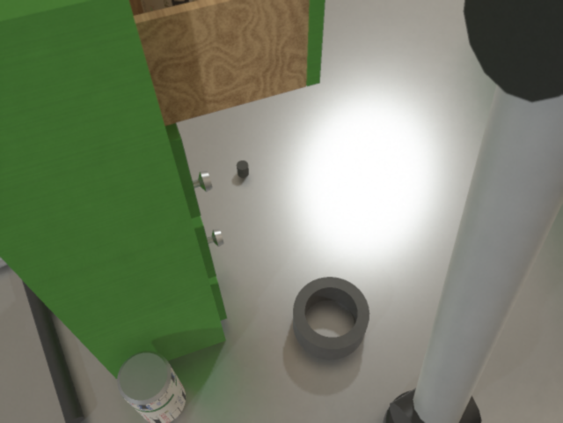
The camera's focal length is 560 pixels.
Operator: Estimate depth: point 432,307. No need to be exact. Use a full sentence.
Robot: From where the picture was taken, point 432,307 is about 85 cm away.
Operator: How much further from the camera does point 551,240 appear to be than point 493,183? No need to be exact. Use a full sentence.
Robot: The depth of point 551,240 exceeds that of point 493,183 by 58 cm.
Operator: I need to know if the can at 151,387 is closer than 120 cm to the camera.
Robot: Yep
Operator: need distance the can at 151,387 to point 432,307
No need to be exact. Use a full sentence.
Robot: distance from the can at 151,387 to point 432,307 is roughly 43 cm
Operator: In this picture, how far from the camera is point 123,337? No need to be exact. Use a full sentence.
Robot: Looking through the camera, point 123,337 is about 70 cm away.
